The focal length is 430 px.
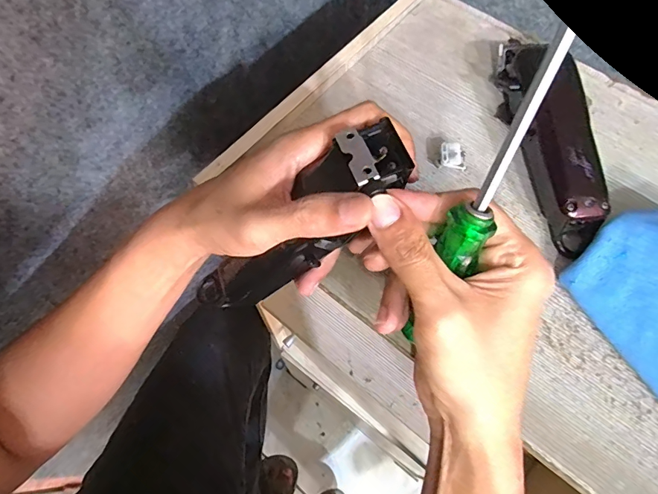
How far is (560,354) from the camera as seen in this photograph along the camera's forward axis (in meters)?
0.276

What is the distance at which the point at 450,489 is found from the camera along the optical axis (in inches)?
9.18

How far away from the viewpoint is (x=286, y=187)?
0.247 metres

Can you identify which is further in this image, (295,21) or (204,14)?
(295,21)

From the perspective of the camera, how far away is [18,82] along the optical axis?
311 mm

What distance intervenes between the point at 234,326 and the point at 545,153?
476mm

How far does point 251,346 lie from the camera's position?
0.640m

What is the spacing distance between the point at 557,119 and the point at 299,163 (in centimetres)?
18.9

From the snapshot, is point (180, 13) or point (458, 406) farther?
point (180, 13)

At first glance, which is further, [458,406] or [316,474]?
[316,474]

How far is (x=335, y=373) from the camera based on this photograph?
80.5 cm

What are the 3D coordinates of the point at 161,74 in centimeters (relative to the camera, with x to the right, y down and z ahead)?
(-15.9, -16.3, 40.6)

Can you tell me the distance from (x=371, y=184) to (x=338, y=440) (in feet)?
3.272

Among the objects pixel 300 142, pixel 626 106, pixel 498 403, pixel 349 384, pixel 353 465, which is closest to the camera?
pixel 498 403

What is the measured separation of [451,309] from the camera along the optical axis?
20.3 cm

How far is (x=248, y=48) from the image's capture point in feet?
1.601

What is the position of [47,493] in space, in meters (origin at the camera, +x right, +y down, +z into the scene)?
(-0.484, 0.424, 0.736)

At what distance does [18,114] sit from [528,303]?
376 mm

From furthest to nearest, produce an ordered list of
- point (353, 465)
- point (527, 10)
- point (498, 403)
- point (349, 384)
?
point (353, 465), point (349, 384), point (527, 10), point (498, 403)

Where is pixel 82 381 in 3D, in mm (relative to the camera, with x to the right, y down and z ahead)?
(-185, 101, 322)

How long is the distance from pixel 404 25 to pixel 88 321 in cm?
36.8

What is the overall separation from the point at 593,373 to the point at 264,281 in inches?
8.70

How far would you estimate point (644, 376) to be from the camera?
260mm
